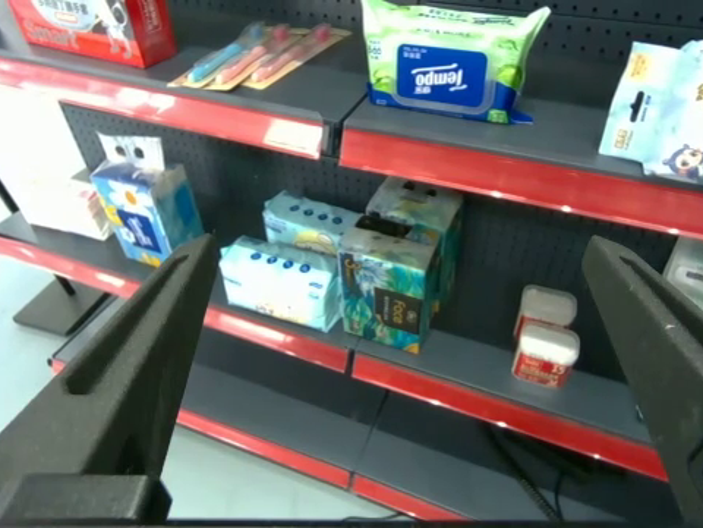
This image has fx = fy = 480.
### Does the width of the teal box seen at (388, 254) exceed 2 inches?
yes

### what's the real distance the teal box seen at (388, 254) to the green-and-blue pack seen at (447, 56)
Estimated: 10.6 inches.

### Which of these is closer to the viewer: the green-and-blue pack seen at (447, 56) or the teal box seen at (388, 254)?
The green-and-blue pack is in front.

